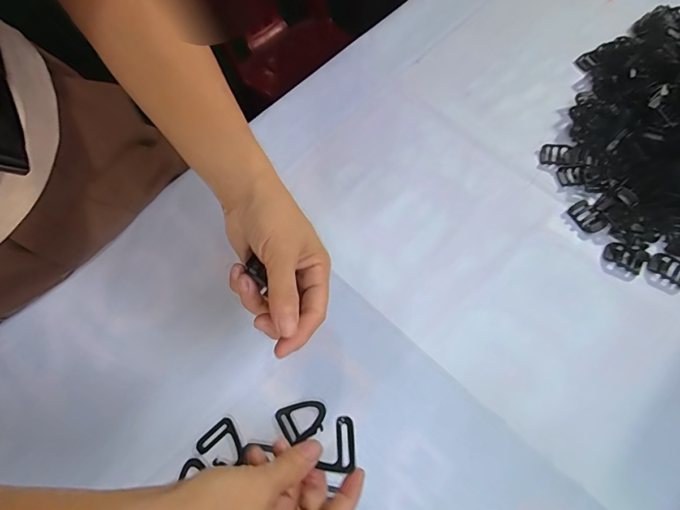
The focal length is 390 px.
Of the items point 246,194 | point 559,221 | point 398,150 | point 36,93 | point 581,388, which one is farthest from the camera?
point 398,150

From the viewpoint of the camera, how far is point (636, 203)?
0.431m

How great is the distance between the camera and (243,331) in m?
0.392

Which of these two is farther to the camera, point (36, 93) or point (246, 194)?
point (36, 93)

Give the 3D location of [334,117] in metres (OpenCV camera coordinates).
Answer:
(-0.007, -0.177, 0.503)

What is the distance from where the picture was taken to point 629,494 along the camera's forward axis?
33.9cm

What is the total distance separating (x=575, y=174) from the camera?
46.5cm

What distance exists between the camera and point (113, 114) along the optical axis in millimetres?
405

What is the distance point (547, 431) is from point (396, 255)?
0.219m

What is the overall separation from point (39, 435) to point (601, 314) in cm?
54.9

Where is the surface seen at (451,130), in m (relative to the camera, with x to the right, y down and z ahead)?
(0.146, -0.163, 0.510)

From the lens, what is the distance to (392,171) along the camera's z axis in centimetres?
47.7

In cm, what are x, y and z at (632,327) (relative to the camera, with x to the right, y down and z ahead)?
(29.6, 7.3, 39.5)

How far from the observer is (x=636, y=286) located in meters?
0.414

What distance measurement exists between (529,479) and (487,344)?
0.389 ft

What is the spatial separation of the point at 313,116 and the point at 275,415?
35.2 cm

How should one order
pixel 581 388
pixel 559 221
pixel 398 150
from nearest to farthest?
1. pixel 581 388
2. pixel 559 221
3. pixel 398 150

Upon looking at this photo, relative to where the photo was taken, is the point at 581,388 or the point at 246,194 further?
the point at 581,388

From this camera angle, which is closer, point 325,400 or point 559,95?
point 325,400

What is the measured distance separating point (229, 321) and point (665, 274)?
0.460m

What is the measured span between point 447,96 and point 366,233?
0.841 feet

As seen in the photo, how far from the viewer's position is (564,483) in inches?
13.29

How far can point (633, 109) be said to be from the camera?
0.461m
